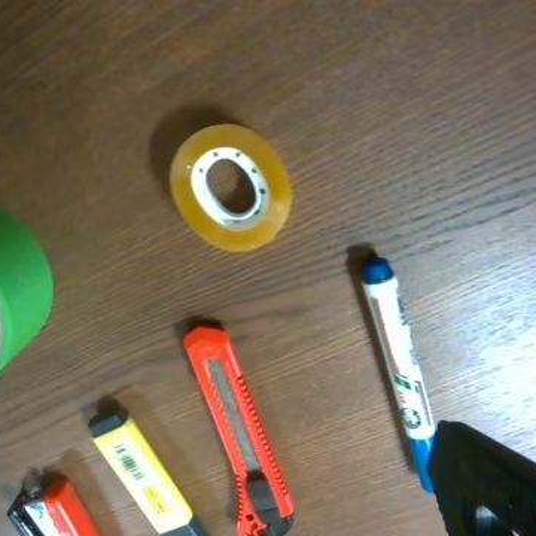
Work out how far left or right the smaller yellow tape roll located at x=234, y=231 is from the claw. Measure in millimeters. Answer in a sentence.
Centering the tool tip on the smaller yellow tape roll located at x=234, y=231 calls for a sideways translation of 14 mm right.

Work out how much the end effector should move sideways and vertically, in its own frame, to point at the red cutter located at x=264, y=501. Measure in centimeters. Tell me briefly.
Move the gripper 3.5 cm right and 16.8 cm down.

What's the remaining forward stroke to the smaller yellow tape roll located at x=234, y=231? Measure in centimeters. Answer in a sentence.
Along the tool axis, the smaller yellow tape roll located at x=234, y=231 sits beyond the tool tip by 14.0 cm.

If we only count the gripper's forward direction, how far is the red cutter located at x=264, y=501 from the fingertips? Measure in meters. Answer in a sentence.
The along-axis distance from the fingertips to the red cutter located at x=264, y=501 works out to 0.126 m.

